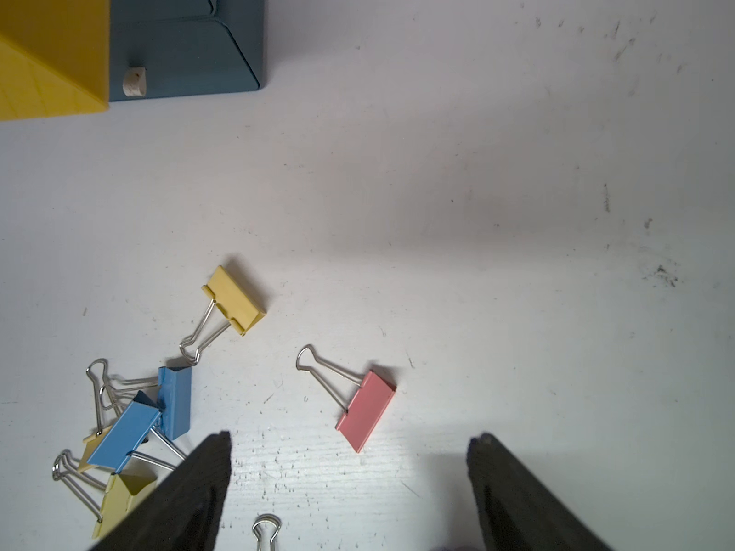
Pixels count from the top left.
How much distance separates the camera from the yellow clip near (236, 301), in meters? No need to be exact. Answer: 0.24 meters.
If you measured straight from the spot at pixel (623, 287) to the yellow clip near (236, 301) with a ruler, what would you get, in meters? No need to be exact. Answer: 0.30 meters.
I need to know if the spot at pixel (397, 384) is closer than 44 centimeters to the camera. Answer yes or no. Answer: Yes.
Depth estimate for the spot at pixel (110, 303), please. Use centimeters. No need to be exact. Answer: 27 centimeters.
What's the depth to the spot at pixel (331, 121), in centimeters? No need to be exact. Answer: 27 centimeters.
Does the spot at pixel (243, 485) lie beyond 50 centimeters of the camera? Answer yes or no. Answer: No.
